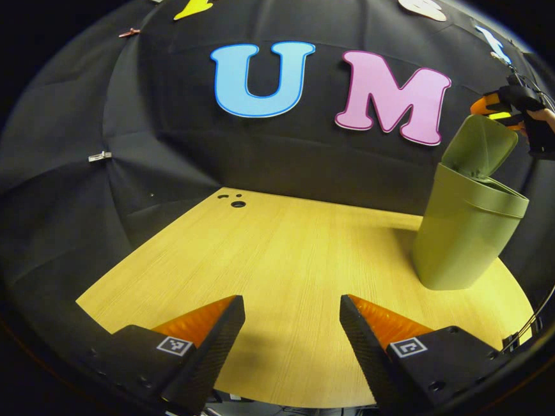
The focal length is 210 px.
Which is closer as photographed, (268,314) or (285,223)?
(268,314)

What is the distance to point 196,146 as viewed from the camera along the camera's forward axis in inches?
27.46

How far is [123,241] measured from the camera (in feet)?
2.24

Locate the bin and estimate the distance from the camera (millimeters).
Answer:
(466, 229), 247 millimeters

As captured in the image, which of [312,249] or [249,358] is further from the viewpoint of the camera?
[312,249]

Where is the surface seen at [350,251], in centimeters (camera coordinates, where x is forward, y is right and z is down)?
(50.8, 19.2, 13.2)

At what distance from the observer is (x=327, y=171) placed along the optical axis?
666 mm

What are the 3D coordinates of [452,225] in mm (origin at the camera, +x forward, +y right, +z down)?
(285, 333, 38)

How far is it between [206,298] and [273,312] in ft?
0.43

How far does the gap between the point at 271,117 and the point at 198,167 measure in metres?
0.37

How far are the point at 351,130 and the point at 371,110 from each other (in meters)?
0.10

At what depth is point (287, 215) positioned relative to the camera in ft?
2.26

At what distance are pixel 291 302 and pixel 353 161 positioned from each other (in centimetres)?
50.9

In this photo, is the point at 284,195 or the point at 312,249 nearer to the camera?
the point at 312,249

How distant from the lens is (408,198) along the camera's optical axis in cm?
61.5

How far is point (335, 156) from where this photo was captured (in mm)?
622

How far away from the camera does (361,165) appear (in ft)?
2.02

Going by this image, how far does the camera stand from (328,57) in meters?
0.43

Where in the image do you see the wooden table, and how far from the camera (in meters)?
(277, 254), 0.491 meters
